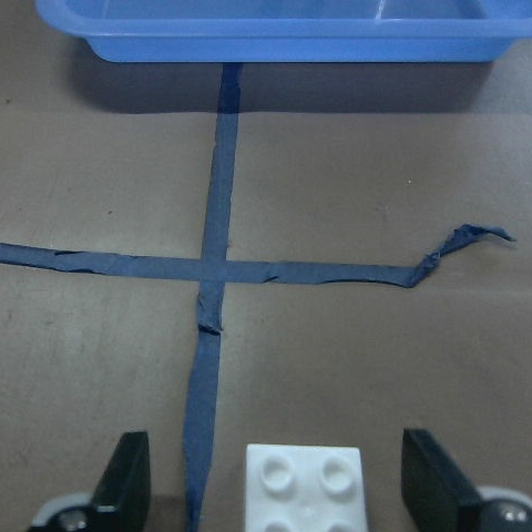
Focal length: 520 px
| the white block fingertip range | 0.8 inches |
